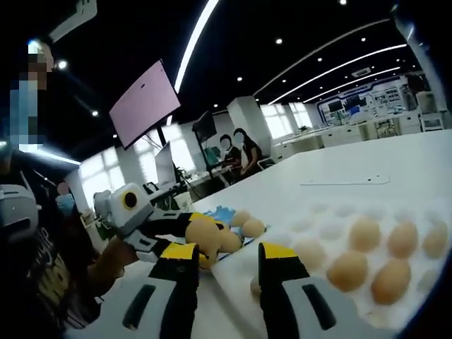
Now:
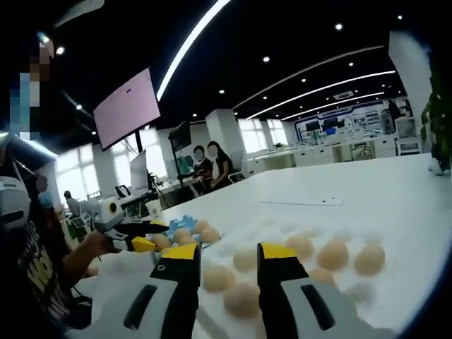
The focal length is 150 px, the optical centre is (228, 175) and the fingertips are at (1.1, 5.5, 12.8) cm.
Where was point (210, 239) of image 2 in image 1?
[254, 232]
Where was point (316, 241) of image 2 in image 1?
[377, 224]
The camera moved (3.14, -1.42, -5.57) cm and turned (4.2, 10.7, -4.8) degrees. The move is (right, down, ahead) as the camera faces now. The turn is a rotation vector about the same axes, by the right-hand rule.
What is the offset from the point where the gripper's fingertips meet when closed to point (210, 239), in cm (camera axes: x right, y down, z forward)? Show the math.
In image 1: (254, 232)
Lens distortion: too large to triangulate
Depth by eye ≈ 26.8 cm
Right of the camera ≈ -3.3 cm
Down from the camera ≈ 12.5 cm
From the fingertips = (right, down, depth) - fingertips = (-3.3, 12.5, 26.8) - (1.1, 5.5, 12.8) = (-4.4, 7.0, 14.0) cm
Between the fingers? no
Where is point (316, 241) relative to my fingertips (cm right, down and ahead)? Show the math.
In image 1: (377, 224)
Lens distortion: too large to triangulate
Depth by eye ≈ 18.0 cm
Right of the camera ≈ 13.2 cm
Down from the camera ≈ 9.9 cm
From the fingertips = (right, down, depth) - fingertips = (13.2, 9.9, 18.0) - (1.1, 5.5, 12.8) = (12.1, 4.4, 5.2) cm
Between the fingers? no
